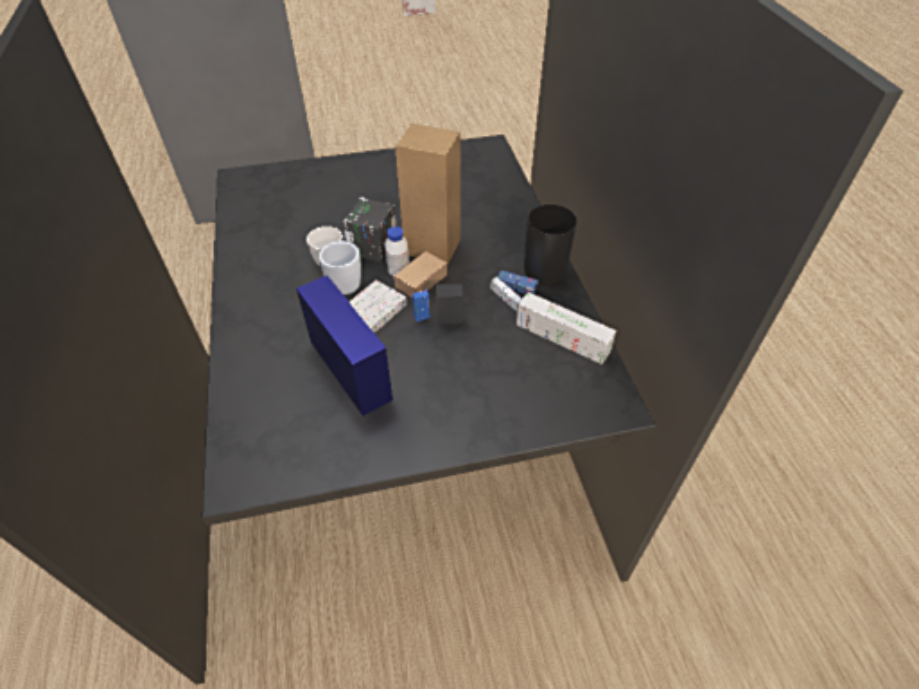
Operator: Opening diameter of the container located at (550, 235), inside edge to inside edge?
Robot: Around 90 millimetres.
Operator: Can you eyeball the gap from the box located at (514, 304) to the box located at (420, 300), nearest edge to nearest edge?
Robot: Around 141 millimetres.
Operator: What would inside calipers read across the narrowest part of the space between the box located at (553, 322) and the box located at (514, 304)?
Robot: Around 15 millimetres.
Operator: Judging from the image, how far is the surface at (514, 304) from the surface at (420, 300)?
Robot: Around 181 millimetres.
